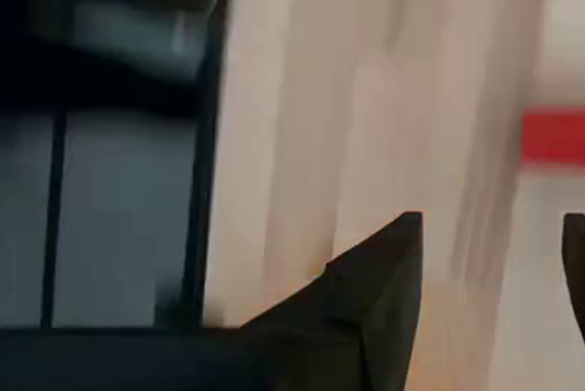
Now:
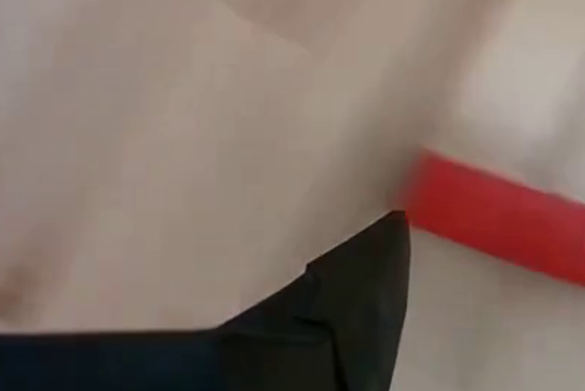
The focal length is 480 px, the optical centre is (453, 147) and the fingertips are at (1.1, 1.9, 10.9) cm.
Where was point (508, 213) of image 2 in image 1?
out of view
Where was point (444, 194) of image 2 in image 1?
[552, 134]
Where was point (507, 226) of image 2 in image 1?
out of view
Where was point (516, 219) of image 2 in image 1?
out of view
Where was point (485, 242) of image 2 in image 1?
out of view
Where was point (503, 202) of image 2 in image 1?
out of view
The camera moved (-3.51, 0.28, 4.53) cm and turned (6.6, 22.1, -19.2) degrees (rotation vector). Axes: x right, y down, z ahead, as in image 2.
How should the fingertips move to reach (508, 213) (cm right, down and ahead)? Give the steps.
Same point in image 1: out of view, so can't triangulate
Estimated depth ≈ 15.3 cm
Right of the camera = (x - centre x) × depth / focal length = (508 - 453) × 15.3 / 480 = 1.8 cm
Down from the camera = (y - centre y) × depth / focal length = (213 - 147) × 15.3 / 480 = 2.1 cm
From the fingertips = (right, down, depth) - fingertips = (1.8, 2.1, 15.3) - (1.1, 1.9, 10.9) = (0.7, 0.2, 4.4) cm
Between the fingers? no
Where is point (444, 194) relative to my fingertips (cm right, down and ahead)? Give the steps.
Same point in image 1: (552, 134)
Lens distortion: small
Without the rotation = (552, 134) rotated by (-6.6, -22.1, 19.2) degrees = (357, 191)
Disparity in x = 357 - 444 = -87 px
Pixels from centre = 357 - 453 = -96 px
Depth = (focal length × move right - pixels from centre × move ahead) / disparity = (480 × (-3.51) - (-96) × 4.53) / (-87) = (-1684.8 - (-434.88)) / (-87) = -1249.92 / (-87) = 14.4 cm
Right of the camera = (x - centre x) × depth / focal length = (444 - 453) × 14.4 / 480 = -0.3 cm
Down from the camera = (y - centre y) × depth / focal length = (194 - 147) × 14.4 / 480 = 1.4 cm
From the fingertips = (right, down, depth) - fingertips = (-0.3, 1.4, 14.4) - (1.1, 1.9, 10.9) = (-1.4, -0.5, 3.5) cm
Between the fingers? no
